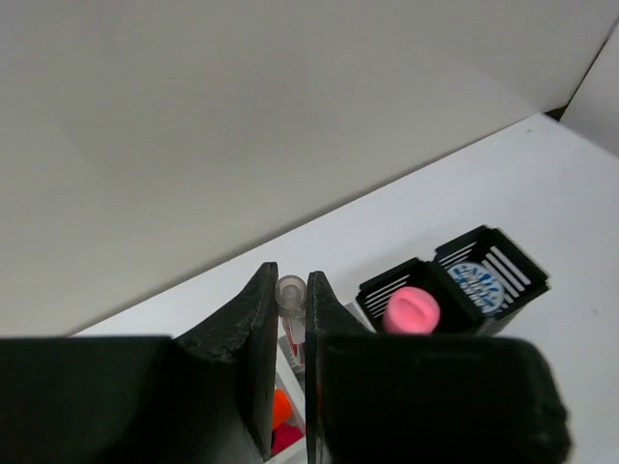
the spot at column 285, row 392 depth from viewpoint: 30.3 cm
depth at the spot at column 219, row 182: 39.4 cm
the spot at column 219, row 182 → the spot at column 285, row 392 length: 21.6 cm
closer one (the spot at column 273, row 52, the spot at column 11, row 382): the spot at column 11, row 382
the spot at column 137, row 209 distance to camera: 36.1 cm
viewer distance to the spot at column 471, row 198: 55.9 cm
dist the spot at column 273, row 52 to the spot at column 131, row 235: 22.2 cm
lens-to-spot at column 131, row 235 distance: 37.9 cm
